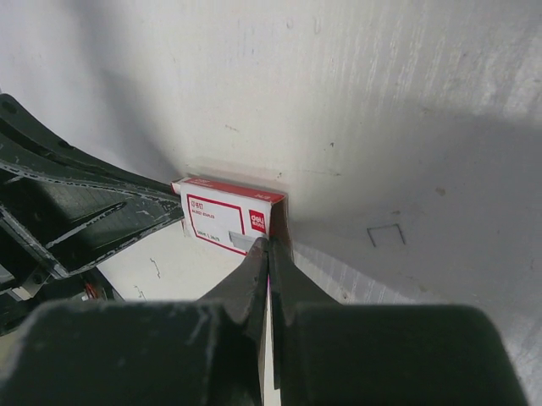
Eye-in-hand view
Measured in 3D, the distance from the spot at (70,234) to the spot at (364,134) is 16.8 cm.
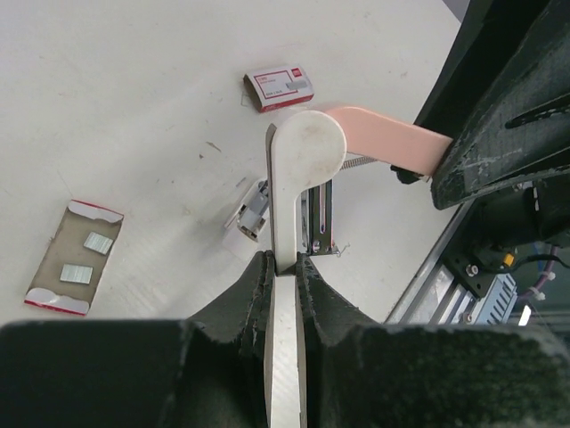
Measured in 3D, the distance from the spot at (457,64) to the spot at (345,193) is 23.0 cm.
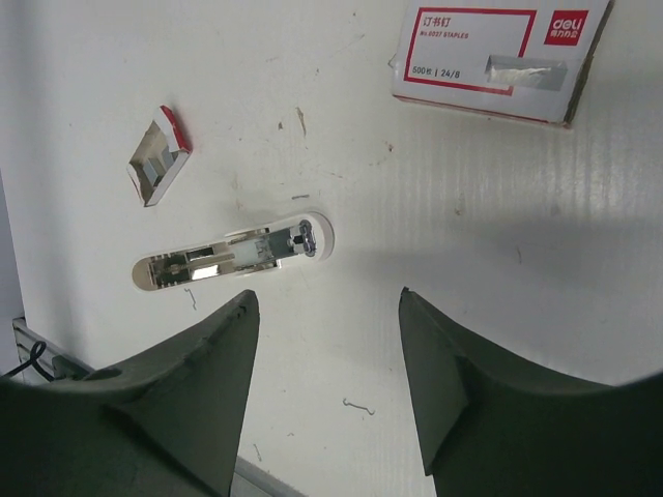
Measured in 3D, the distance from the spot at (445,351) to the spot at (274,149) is 17.3 cm.
